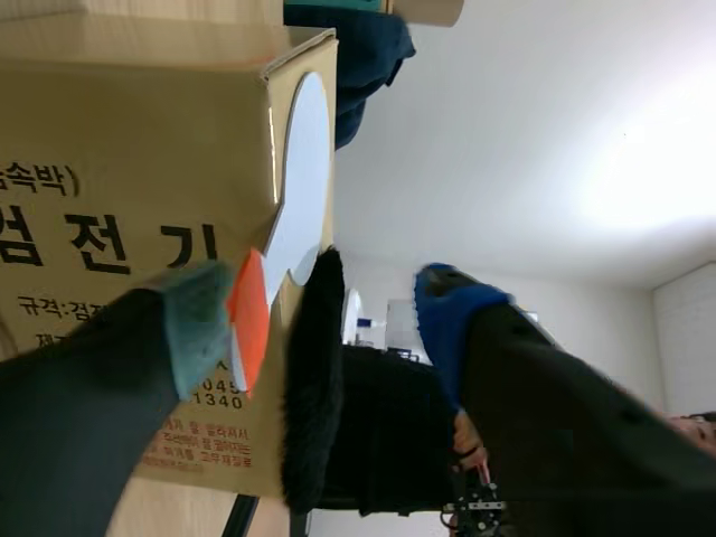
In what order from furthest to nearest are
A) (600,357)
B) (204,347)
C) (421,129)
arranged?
(600,357) > (421,129) > (204,347)

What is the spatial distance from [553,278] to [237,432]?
7.866ft

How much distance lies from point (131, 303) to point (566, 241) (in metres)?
2.073

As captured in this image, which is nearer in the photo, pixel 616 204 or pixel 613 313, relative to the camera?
pixel 616 204

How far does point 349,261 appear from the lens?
2.559 m

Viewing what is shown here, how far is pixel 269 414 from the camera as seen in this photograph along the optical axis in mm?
154

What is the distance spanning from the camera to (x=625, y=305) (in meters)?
2.299

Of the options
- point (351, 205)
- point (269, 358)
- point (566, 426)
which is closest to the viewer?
point (566, 426)

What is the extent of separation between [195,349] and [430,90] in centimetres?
127.2

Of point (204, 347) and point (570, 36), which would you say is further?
point (570, 36)

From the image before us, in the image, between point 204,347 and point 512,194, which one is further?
point 512,194

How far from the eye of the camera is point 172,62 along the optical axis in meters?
0.101

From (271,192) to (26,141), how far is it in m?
0.063

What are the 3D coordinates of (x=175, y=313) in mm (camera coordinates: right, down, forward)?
(-39, 10, 90)

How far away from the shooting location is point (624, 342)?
7.431ft

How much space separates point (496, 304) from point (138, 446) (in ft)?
0.268

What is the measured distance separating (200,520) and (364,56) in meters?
0.521

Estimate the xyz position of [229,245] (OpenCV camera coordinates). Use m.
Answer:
(-0.037, -0.005, 0.118)

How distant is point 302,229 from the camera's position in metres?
0.138

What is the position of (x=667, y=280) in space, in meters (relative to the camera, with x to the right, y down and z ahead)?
(1.498, 0.071, 2.141)

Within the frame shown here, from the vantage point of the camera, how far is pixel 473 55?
3.622 feet

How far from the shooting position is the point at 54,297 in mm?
137

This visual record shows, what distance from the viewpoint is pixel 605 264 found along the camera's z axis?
2.086m
